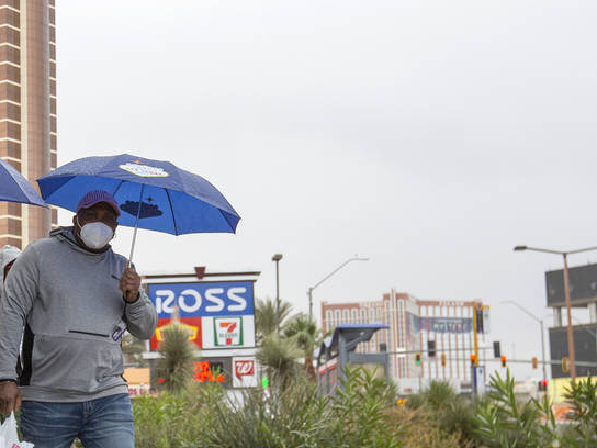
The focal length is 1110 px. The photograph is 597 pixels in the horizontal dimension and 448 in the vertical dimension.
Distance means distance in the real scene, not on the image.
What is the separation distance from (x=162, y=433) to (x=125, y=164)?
22.2 feet

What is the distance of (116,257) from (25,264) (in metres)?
0.50

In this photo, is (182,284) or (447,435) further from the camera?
(182,284)

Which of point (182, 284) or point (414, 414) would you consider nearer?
point (414, 414)

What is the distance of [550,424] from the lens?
6786 millimetres

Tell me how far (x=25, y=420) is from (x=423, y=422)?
12.0m

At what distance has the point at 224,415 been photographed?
974cm

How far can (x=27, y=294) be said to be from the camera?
18.1 feet

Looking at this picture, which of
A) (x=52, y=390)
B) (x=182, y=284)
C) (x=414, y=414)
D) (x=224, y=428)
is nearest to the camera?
(x=52, y=390)

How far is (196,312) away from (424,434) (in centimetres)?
2977

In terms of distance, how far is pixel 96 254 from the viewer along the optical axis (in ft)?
18.6

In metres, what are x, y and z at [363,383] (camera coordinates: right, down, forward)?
(0.54, 1.34, 9.29)

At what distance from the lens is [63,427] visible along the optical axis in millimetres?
5523

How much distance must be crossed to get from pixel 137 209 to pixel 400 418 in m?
8.81

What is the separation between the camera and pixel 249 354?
44.8m

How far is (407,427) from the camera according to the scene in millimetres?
14475

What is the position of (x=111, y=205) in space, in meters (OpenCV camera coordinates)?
(-0.96, -0.09, 5.63)

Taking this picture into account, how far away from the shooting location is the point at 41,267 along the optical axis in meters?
5.53

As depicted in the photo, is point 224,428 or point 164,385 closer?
point 224,428

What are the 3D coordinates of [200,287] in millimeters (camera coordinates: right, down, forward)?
(-4045, 2597, 45315)

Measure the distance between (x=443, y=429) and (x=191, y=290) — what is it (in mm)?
25010

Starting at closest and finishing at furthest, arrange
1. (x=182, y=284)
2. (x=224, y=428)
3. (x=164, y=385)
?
(x=224, y=428) → (x=164, y=385) → (x=182, y=284)

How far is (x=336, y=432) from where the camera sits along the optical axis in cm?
875
